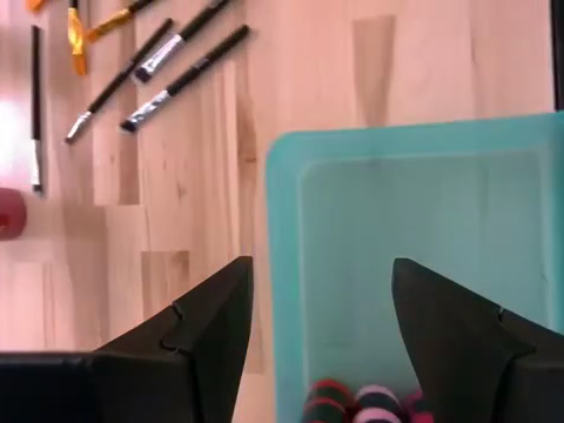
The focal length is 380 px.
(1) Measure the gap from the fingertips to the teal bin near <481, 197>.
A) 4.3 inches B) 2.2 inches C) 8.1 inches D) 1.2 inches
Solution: C
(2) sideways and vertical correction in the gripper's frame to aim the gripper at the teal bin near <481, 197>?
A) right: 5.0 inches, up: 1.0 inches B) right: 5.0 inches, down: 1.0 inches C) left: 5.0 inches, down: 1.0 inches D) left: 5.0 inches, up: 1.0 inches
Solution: B
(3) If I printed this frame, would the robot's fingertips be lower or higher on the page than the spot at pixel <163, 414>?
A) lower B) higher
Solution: B
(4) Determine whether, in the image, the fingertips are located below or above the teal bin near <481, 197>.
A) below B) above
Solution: A
